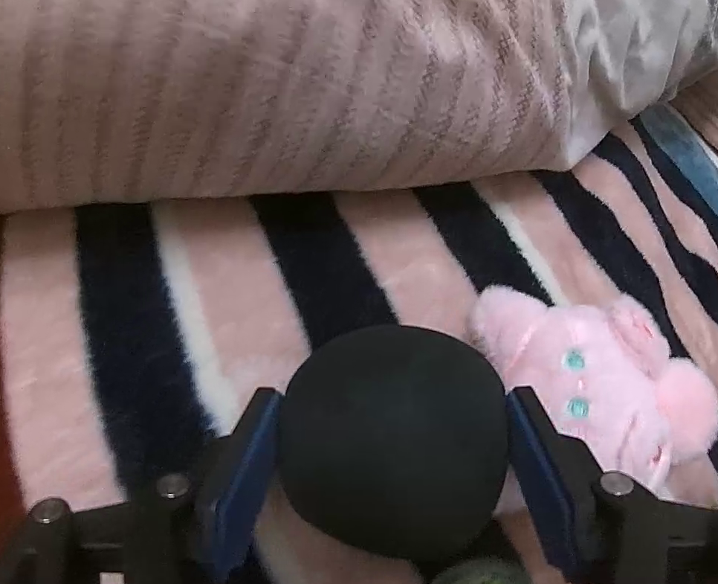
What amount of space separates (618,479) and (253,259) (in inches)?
5.11

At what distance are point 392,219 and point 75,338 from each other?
0.412 feet

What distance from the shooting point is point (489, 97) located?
0.147 m

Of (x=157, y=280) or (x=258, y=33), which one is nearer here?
(x=258, y=33)

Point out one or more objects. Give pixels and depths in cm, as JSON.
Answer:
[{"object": "pink plush toy", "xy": [605, 377], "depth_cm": 12.2}, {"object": "striped blanket", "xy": [25, 340], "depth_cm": 12.1}]

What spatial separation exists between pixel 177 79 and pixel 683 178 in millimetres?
328

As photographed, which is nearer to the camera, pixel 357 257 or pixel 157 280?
pixel 157 280

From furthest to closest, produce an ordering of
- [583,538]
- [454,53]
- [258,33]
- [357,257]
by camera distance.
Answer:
[357,257] → [454,53] → [258,33] → [583,538]

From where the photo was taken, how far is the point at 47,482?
10.2 cm

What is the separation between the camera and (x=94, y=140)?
0.110 meters

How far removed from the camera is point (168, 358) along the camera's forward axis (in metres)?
0.132

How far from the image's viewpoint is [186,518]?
0.235ft

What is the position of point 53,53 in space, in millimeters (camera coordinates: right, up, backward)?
(-78, 58, -84)

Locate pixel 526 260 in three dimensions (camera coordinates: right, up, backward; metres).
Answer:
(0.071, 0.013, -0.184)

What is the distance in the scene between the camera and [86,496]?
104mm

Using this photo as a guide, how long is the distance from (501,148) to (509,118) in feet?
0.041

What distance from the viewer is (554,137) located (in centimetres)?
17.3

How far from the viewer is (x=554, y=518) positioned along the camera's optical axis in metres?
0.072
